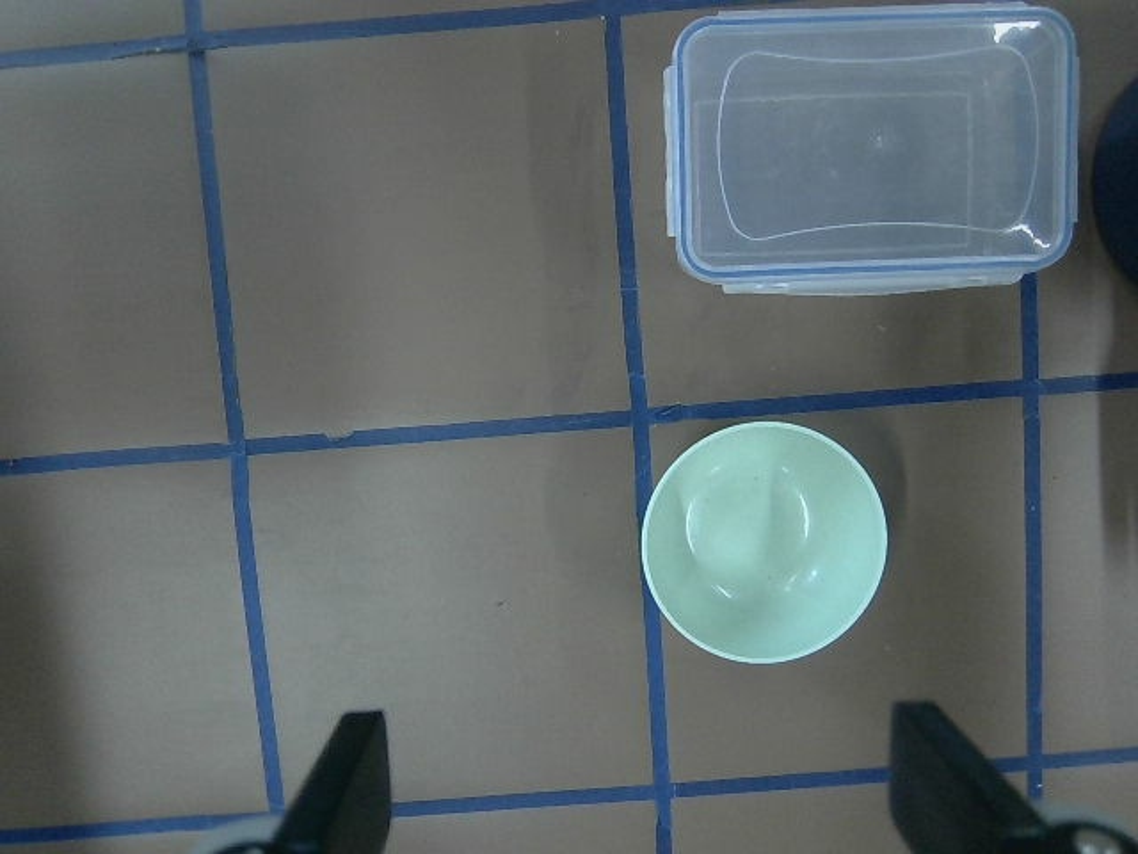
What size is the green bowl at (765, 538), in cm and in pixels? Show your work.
Real size ≈ 13.2 cm
Edge pixels: (642, 542), (886, 542)
Size in the image = 886 - 642 = 244 px
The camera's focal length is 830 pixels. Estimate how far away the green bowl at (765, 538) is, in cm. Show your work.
Depth = focal length · real size / size in the image = 830 · 13.2 / 244 = 44.9 cm
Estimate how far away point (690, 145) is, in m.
0.411
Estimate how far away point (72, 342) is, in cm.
49.4
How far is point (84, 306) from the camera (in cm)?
49.2
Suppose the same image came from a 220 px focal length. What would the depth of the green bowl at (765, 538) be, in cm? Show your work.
Depth = focal length · real size / size in the image = 220 · 13.2 / 244 = 11.9 cm
